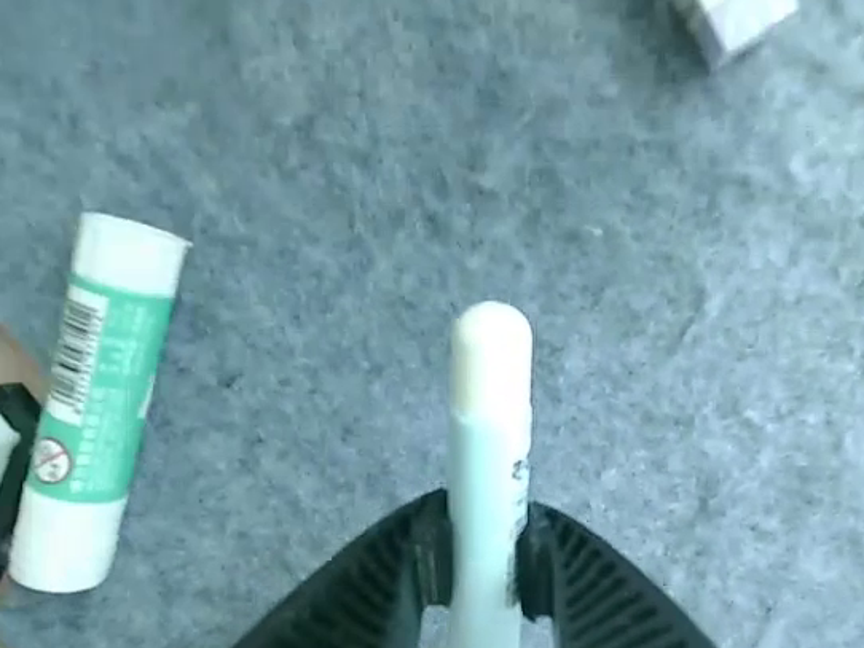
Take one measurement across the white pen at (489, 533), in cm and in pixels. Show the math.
Real size ~ 1.1 cm
Edge pixels: (453, 532), (518, 534)
Size in pixels = sqrt((518 - 453)**2 + (534 - 532)**2) = 65 px
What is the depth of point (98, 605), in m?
0.171
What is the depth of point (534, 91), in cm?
15.1
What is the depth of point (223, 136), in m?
0.152
